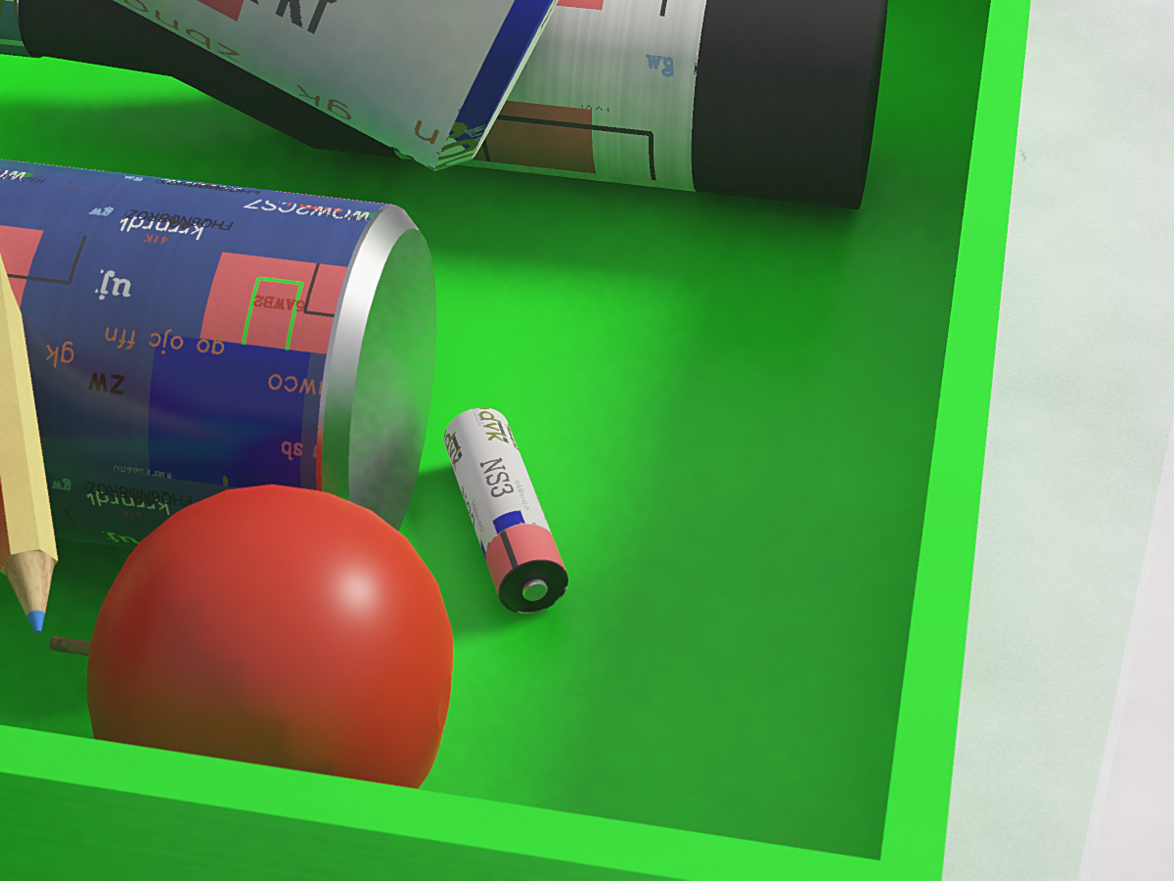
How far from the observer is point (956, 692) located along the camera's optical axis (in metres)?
0.34

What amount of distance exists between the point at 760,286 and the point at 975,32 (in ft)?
0.45

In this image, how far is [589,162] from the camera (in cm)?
55.6

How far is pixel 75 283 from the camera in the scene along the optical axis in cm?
42.7

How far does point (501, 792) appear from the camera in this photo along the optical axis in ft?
1.38

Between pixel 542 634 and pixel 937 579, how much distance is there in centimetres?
11.4

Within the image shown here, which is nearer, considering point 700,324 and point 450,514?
point 450,514

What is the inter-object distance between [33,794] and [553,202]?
0.903 feet

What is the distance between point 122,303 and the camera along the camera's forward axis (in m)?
0.42

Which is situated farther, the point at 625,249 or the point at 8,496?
the point at 625,249

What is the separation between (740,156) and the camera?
54.3 centimetres

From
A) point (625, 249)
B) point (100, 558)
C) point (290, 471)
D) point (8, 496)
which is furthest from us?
point (625, 249)

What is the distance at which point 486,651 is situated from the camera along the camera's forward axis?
45.0 cm

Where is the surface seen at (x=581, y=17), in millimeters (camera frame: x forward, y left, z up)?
(539, 1, 99)

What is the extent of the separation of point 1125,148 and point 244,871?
355 mm

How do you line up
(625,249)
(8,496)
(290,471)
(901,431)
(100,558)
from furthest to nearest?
(625,249) → (901,431) → (100,558) → (290,471) → (8,496)

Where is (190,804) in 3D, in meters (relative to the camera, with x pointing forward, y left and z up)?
(0.325, 0.056, -0.051)

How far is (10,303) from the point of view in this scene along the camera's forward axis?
42.4 cm

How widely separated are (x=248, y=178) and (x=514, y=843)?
0.977 feet

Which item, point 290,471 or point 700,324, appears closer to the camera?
point 290,471

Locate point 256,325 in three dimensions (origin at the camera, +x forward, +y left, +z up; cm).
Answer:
(42.0, 6.0, 2.1)

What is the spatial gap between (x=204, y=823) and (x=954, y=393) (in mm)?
151

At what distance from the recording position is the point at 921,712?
0.34 metres
